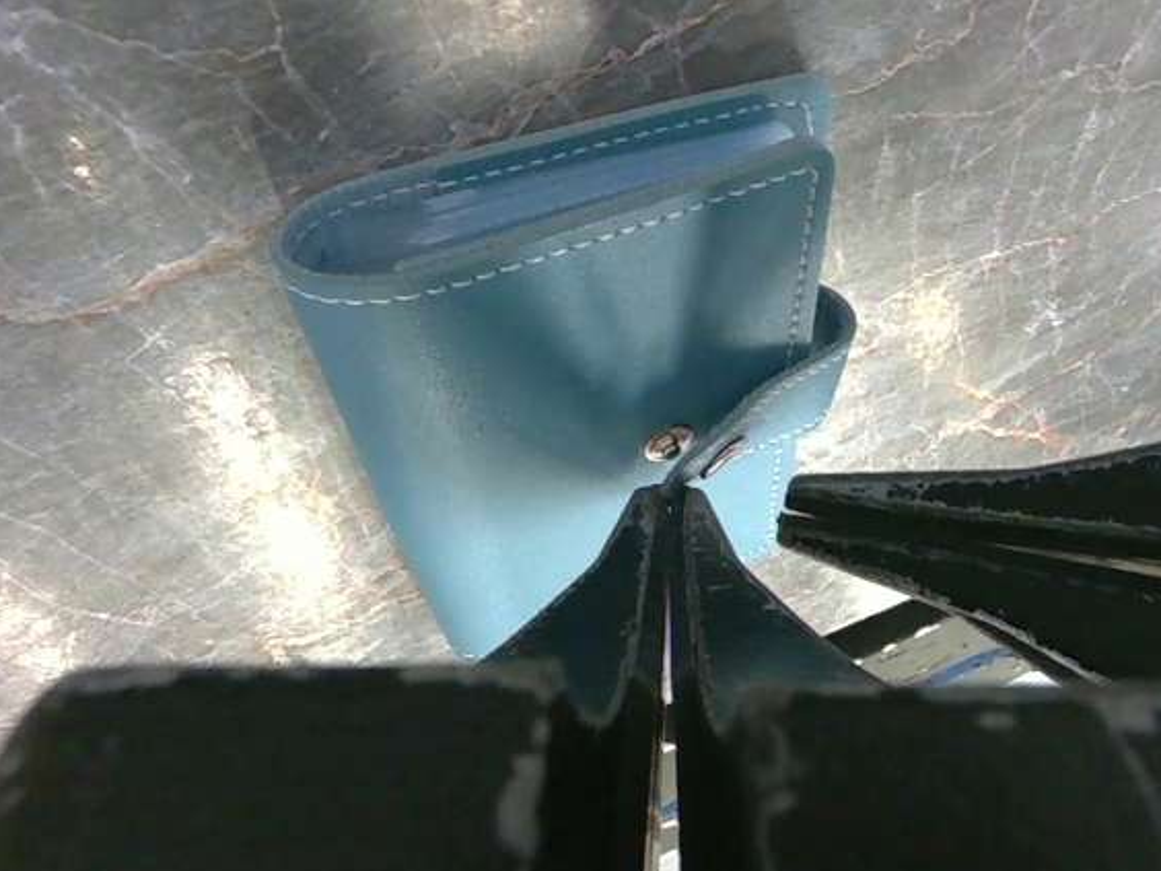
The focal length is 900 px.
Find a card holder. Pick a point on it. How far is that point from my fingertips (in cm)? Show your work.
Where the fingertips would meet: pixel (669, 505), depth ≈ 14.9 cm
Card holder: pixel (579, 330), depth ≈ 11.6 cm
Ahead = object depth - fingertip depth = 11.6 - 14.9 = -3.3 cm
Right of the fingertips ≈ -1.1 cm
Down from the fingertips ≈ -2.7 cm
Total distance = √(ahead² + right² + down²) = √((-3.3)² + (-1.1)² + (-2.7)²) = 4.4 cm
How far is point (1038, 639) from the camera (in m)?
0.099
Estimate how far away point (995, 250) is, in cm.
18.5
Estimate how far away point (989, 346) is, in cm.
21.1
